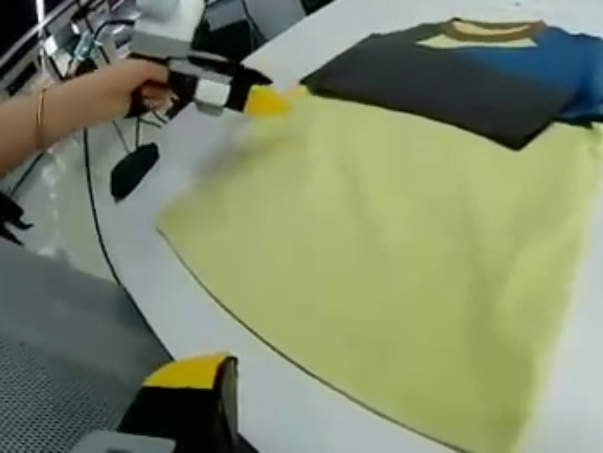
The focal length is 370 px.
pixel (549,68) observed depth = 0.256 m
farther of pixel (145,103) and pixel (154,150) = Pixel (154,150)
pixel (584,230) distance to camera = 0.160 m
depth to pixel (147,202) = 0.440 m
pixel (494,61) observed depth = 0.301 m
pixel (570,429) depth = 0.110 m
